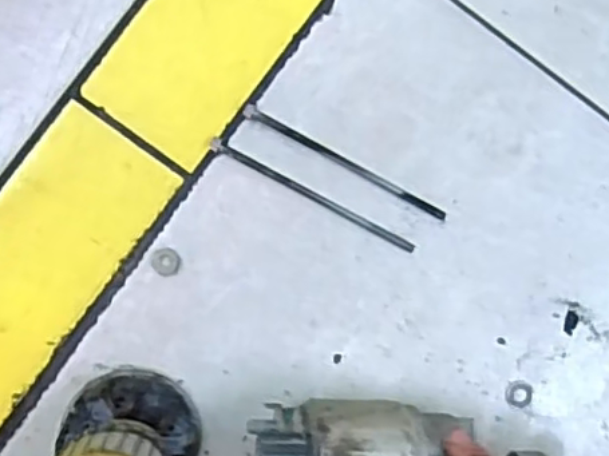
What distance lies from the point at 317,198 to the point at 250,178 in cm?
3.7

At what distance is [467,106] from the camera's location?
41.1cm

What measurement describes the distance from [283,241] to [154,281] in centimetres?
7.0

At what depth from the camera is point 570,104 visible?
41.0 cm

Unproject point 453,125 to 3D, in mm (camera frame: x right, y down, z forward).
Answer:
(81, -56, 411)

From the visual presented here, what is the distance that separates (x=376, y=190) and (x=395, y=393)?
0.362 feet

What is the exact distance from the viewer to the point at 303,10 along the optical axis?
16.11 inches

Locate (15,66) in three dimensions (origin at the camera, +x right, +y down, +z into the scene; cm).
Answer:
(-14.9, -8.4, 40.5)

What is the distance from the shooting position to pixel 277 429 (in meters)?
0.372

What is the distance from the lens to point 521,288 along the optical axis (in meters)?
0.412

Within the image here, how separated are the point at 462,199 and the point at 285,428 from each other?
15.1 cm

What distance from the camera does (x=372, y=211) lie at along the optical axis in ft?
1.346

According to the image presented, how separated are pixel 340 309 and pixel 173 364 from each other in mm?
92

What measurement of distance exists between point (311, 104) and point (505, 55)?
11.0 cm

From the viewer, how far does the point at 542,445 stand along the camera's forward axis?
1.367 ft

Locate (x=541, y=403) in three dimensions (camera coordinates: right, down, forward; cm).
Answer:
(13.0, 9.6, 41.7)

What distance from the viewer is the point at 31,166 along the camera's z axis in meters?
0.409

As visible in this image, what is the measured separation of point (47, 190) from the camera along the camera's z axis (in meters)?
0.409
